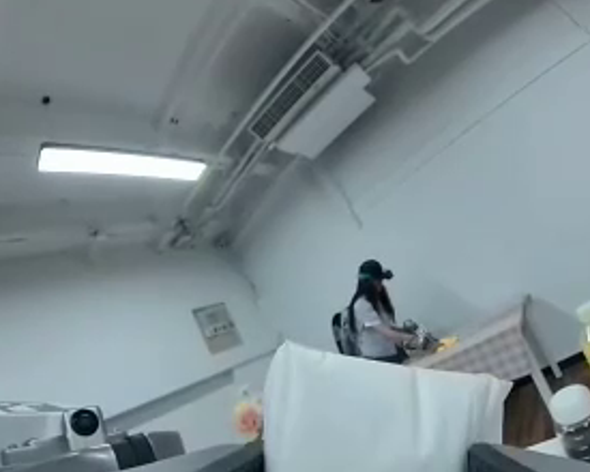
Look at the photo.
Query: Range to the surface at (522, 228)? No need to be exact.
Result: 2.0 m.
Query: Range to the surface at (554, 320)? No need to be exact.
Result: 1.8 m.
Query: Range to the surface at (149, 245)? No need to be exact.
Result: 3.3 m.
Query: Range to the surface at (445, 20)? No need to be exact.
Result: 1.9 m.
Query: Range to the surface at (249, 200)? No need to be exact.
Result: 3.7 m.
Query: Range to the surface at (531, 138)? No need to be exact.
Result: 1.9 m.
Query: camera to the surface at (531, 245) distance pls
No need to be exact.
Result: 1.9 m.
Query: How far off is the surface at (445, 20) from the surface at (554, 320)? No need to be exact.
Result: 2.3 m.
